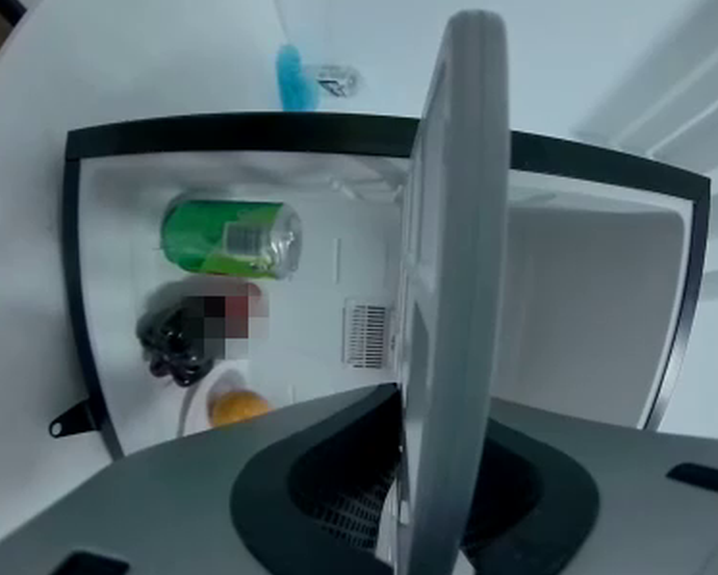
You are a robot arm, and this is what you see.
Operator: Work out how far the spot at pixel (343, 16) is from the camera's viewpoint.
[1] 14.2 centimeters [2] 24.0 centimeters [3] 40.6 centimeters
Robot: [3]
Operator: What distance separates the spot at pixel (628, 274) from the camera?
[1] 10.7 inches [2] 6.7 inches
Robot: [2]
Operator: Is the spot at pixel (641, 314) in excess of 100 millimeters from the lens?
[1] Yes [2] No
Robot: [1]
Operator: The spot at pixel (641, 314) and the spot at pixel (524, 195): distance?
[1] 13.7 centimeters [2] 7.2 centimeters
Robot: [1]
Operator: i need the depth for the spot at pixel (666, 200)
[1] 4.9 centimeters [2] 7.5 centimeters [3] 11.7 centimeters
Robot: [3]
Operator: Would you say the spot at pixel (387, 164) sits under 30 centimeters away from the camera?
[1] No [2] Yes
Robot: [2]
